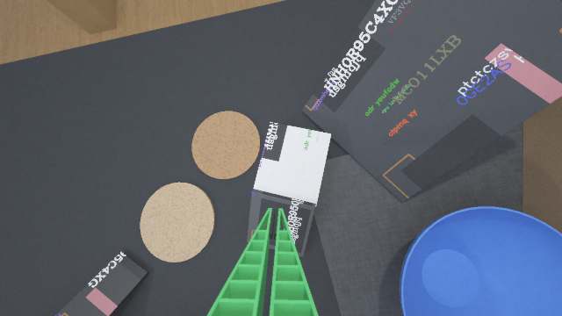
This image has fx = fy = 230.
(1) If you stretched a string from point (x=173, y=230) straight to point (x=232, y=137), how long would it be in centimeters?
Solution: 14.0 centimeters
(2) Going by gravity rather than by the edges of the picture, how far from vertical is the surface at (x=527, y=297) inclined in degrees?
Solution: 40°
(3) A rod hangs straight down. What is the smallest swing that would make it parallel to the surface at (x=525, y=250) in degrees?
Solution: 35°
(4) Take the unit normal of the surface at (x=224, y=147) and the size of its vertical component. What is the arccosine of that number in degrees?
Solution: 0°
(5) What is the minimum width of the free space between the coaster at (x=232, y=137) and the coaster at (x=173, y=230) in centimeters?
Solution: 2.0 centimeters
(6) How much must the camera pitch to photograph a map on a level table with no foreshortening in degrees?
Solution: 12°
